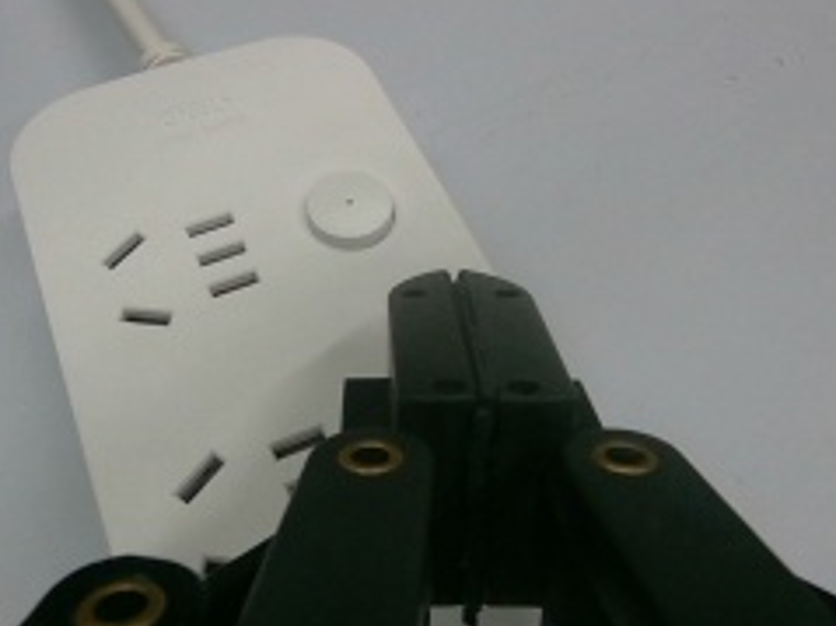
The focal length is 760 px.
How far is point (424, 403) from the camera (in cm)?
8.1
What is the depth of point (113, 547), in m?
0.103
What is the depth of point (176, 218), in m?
0.128
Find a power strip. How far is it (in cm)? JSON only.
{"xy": [236, 197], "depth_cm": 13.1}
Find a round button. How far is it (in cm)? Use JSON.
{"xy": [348, 204], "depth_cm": 12.8}
